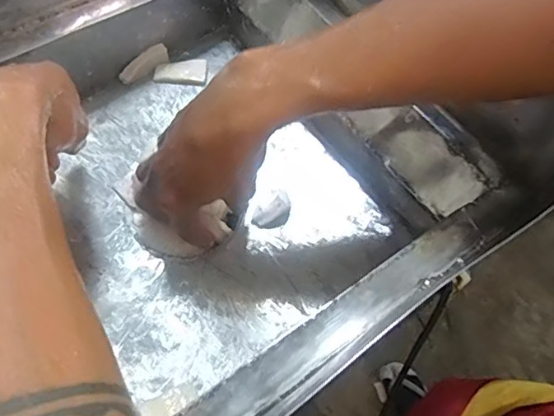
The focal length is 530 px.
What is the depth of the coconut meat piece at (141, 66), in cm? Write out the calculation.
Edges: (120, 81), (167, 48)
Real span ≈ 5.6 cm
Apparent span = √((167 − 120)² + (81 − 48)²) = 57 px
Distance from the camera = focal length × real span ÷ apparent span = 530 × 5.6 ÷ 57 = 52.1 cm
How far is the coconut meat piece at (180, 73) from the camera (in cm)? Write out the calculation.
Edges: (155, 69), (208, 73)
Real span ≈ 5.2 cm
Apparent span = √((208 − 155)² + (73 − 69)²) = 53 px
Distance from the camera = focal length × real span ÷ apparent span = 530 × 5.2 ÷ 53 = 52.0 cm
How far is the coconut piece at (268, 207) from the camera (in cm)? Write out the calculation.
Edges: (252, 210), (290, 210)
Real span ≈ 3.3 cm
Apparent span = 290 − 252 = 38 px
Distance from the camera = focal length × real span ÷ apparent span = 530 × 3.3 ÷ 38 = 46.0 cm
